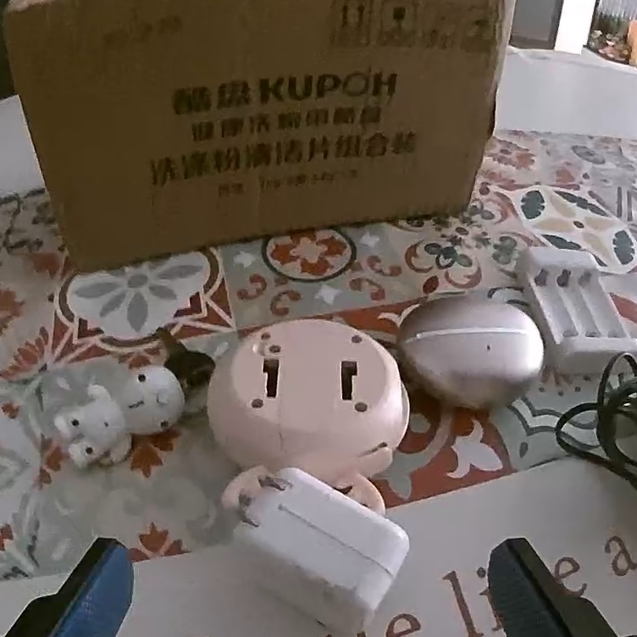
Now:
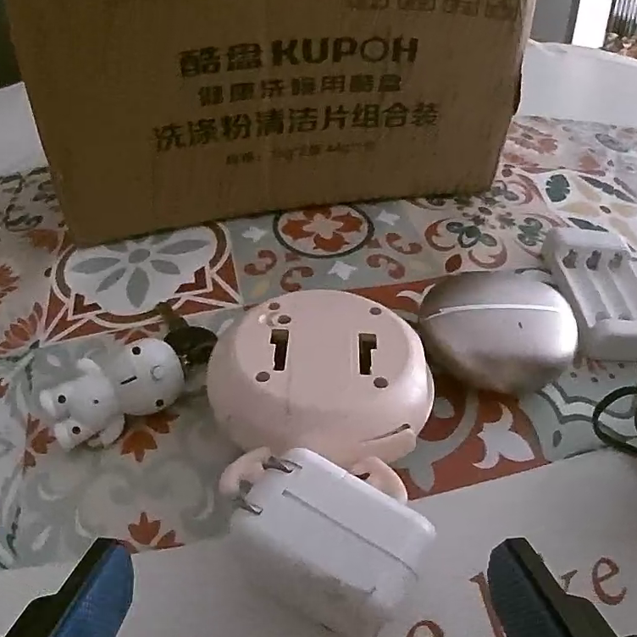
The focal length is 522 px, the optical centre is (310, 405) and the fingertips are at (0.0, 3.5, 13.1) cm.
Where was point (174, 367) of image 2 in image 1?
[176, 392]
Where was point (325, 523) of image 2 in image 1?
[315, 533]
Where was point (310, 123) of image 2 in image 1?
[296, 154]
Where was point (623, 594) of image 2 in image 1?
[583, 589]
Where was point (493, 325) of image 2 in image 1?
[464, 348]
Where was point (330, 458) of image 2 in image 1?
[318, 476]
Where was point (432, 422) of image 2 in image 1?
[409, 437]
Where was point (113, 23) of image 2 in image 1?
[110, 65]
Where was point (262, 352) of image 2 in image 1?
[255, 380]
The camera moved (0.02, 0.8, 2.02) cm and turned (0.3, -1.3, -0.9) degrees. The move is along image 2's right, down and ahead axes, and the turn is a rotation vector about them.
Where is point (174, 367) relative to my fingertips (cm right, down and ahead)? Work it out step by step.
Same point in image 1: (176, 392)
Lens distortion: small
Without the rotation = (176, 392) rotated by (-0.3, 1.3, 0.9) degrees = (189, 393)
Shift in y = 393 - 367 = 26 px
Pixels from centre = 393 - 405 = -12 px
Depth = (focal length * move down - pixels from centre * move ahead) / shift = (522 * 0.8 - (-12) * 2.02) / 26 = (417.6 - (-24.24)) / 26 = 441.84 / 26 = 17.0 cm
Right of the camera ~ -4.6 cm
Down from the camera ~ -1.3 cm
Offset = (right, down, depth) - fingertips = (-4.6, -1.3, 17.0) - (0.0, 3.5, 13.1) = (-4.6, -4.8, 3.9) cm
Between the fingers? no
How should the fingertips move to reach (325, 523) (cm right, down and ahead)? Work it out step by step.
Same point in image 1: (315, 533)
Lens distortion: small
Without the rotation = (315, 533) rotated by (-0.3, 1.3, 0.9) degrees = (325, 536)
Shift in y = 536 - 523 = 13 px
Pixels from centre = 536 - 405 = 131 px
Depth = (focal length * move down - pixels from centre * move ahead) / shift = (522 * 0.8 - 131 * 2.02) / 13 = (417.6 - 264.62) / 13 = 152.98 / 13 = 11.8 cm
Right of the camera = (x - centre x) * depth / focal length = (325 - 310) * 11.8 / 522 = 0.3 cm
Down from the camera = (y - centre y) * depth / focal length = (523 - 405) * 11.8 / 522 = 2.7 cm
Offset = (right, down, depth) - fingertips = (0.3, 2.7, 11.8) - (0.0, 3.5, 13.1) = (0.3, -0.8, -1.3) cm
Between the fingers? maybe
